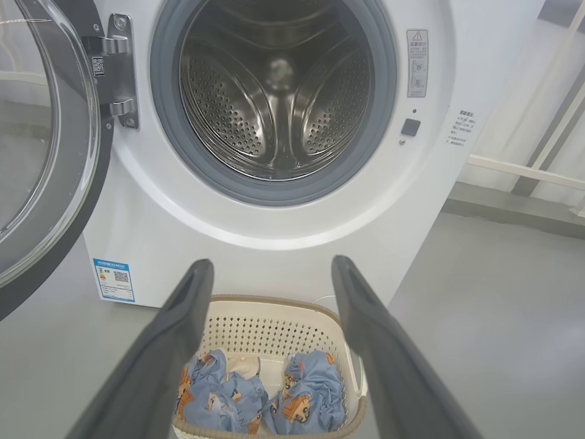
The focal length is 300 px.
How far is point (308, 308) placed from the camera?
0.55 meters

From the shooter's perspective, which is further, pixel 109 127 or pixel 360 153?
pixel 360 153

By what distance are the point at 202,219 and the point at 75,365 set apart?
1.084ft

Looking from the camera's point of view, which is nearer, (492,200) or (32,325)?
(32,325)

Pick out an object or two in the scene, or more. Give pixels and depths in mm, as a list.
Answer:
- basket [269,317]: 550 mm

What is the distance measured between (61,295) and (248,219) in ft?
1.45

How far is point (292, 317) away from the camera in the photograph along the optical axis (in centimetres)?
55.2

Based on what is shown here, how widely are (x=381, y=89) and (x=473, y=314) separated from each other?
0.67 m

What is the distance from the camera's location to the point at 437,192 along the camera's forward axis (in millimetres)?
459

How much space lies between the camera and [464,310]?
2.625ft

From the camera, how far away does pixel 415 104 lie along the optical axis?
40.1 centimetres

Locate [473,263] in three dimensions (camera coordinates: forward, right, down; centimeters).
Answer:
(99.1, 57.9, 14.0)

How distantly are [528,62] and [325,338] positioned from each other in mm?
1210

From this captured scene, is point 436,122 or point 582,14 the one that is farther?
point 582,14

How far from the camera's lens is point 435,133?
1.365ft

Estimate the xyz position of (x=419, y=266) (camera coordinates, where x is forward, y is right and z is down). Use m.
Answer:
(0.919, 0.376, 0.140)

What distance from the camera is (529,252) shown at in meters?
1.12

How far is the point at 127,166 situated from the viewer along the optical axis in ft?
1.38
